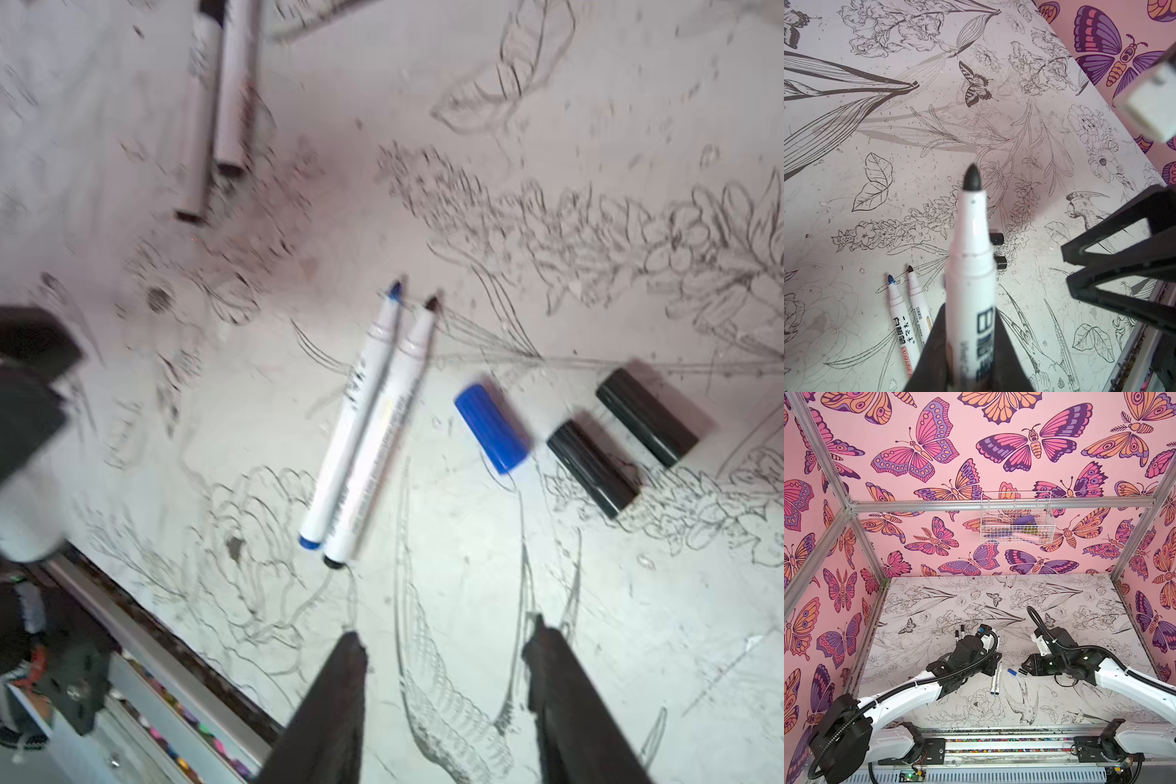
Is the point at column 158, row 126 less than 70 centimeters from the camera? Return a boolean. True
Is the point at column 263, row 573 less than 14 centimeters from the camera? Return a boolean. False
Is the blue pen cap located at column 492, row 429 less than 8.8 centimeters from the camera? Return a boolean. False
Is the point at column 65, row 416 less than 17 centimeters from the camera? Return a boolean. True
